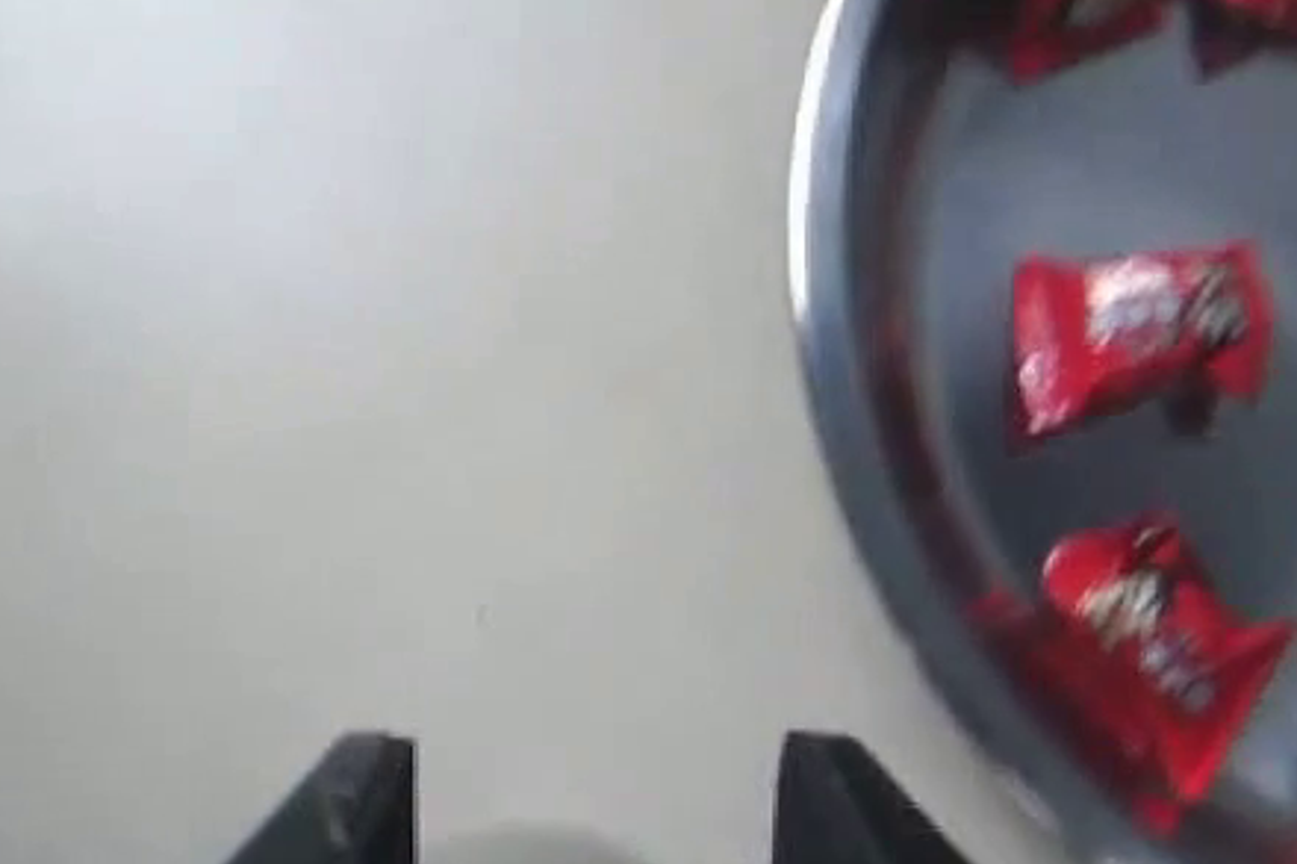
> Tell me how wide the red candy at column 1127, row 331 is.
~0.024 m
